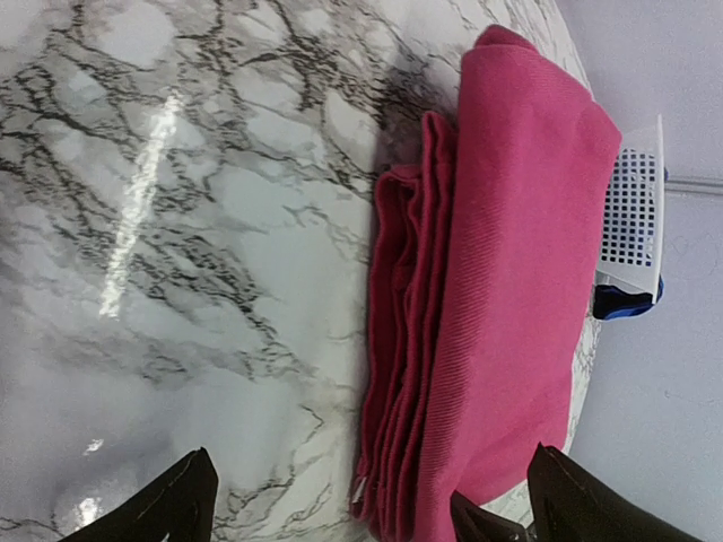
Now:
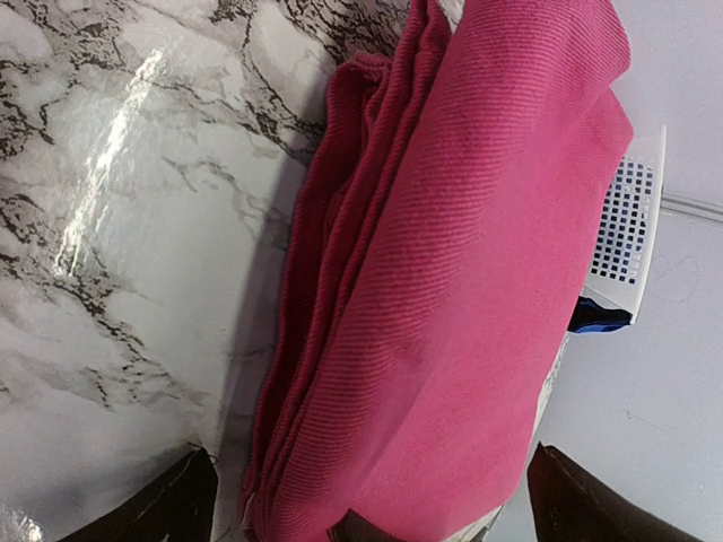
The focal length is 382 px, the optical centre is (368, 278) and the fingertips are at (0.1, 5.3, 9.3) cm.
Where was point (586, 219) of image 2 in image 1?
[591, 216]
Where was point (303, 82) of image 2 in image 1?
[361, 144]
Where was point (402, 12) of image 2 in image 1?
[420, 77]
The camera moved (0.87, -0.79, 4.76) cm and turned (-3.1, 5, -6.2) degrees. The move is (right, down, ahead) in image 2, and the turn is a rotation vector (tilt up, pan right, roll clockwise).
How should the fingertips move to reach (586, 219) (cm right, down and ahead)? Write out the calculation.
Same point in image 1: (591, 216)
Lens distortion: too large to triangulate
Depth ~ 21.0 cm
Right of the camera ~ 13.6 cm
Down from the camera ~ -3.7 cm
Offset = (right, down, depth) - fingertips = (13.6, -3.7, 21.0) - (0.1, 5.3, 9.3) = (13.5, -9.0, 11.7) cm
Would the fingertips close on that exact spot? no
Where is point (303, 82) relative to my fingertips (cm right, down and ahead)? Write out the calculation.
Same point in image 1: (361, 144)
Lens distortion: too large to triangulate
Depth ~ 9.5 cm
Right of the camera ~ -1.8 cm
Down from the camera ~ -5.4 cm
Offset = (right, down, depth) - fingertips = (-1.8, -5.4, 9.5) - (0.1, 5.3, 9.3) = (-1.9, -10.7, 0.2) cm
Would the fingertips close on that exact spot? no
